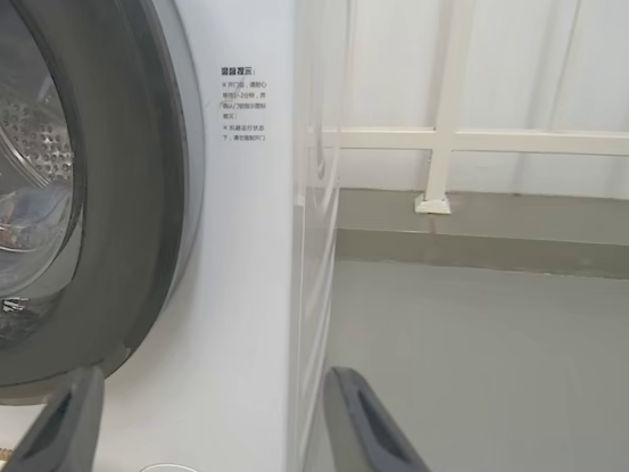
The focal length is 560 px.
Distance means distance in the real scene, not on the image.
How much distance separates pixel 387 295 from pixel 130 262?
0.770 metres

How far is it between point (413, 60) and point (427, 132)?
0.458 feet

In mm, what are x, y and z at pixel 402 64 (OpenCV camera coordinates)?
(160, -331, 1186)

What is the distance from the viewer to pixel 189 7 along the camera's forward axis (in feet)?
1.115

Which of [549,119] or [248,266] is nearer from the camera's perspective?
[248,266]

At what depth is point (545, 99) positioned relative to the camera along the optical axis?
1.215m

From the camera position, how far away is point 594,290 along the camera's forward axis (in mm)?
1136

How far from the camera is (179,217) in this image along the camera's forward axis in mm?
354

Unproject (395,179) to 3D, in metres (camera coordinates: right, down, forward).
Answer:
(0.167, -0.122, 1.312)

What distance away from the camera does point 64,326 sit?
40.8 centimetres

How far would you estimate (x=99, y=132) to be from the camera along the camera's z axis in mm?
340

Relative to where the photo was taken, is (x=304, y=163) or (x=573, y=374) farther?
(x=573, y=374)

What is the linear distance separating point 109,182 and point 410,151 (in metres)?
0.989

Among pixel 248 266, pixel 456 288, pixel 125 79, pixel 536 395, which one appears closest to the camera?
pixel 125 79

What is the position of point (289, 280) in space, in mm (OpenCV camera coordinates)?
(-19, 32, 412)

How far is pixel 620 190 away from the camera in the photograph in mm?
1336

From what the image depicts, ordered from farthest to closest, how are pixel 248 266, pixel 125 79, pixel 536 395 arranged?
1. pixel 536 395
2. pixel 248 266
3. pixel 125 79

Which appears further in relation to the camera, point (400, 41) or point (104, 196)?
point (400, 41)

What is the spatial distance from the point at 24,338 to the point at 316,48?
1.038 feet

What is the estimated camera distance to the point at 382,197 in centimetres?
131.7

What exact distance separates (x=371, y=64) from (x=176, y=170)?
0.917m

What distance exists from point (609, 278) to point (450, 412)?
0.539 meters

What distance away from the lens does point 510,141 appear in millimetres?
1224
